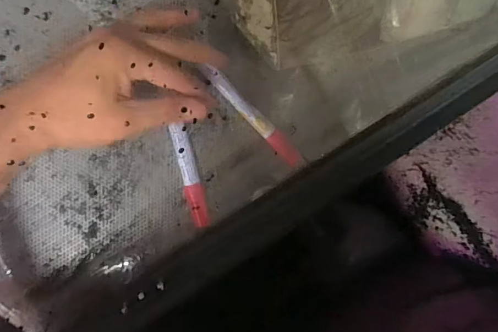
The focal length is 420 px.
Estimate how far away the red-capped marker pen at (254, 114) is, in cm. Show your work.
Opposite edges: (204, 65), (301, 165)
True size across the line of sight: about 13.2 cm
Size in the image = sqrt((301 - 204)^2 + (165 - 65)^2) = 139 px
Depth = focal length * true size / size in the image = 420 * 13.2 / 139 = 39.9 cm
